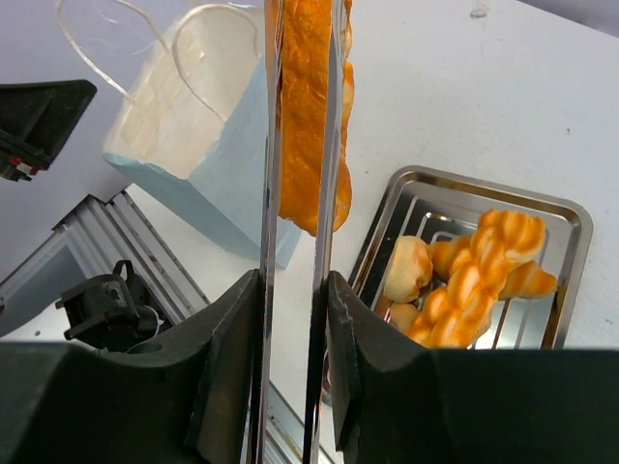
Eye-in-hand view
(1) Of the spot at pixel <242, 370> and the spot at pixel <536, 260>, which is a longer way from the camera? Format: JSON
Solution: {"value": "spot at pixel <536, 260>"}
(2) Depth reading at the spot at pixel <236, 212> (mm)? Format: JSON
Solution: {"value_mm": 406}
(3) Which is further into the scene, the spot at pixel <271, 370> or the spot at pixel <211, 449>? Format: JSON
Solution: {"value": "spot at pixel <271, 370>"}
